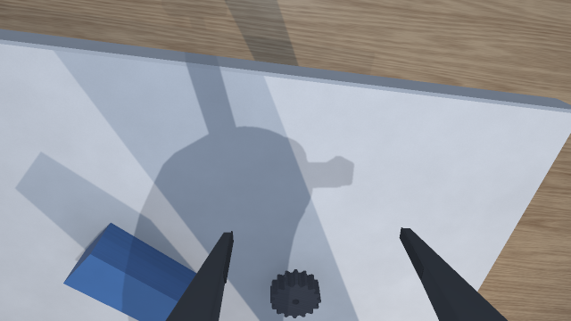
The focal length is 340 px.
The gear at column 294, row 293 sits deeper in the scene than the block at column 130, row 275, by 0.040 metres.
The spot at pixel column 525, row 18 sits deeper in the scene than the spot at pixel column 193, row 174, by 0.680 metres.
The spot at pixel column 114, row 313 sits deeper in the scene than the spot at pixel column 325, row 133, by 0.086 metres.
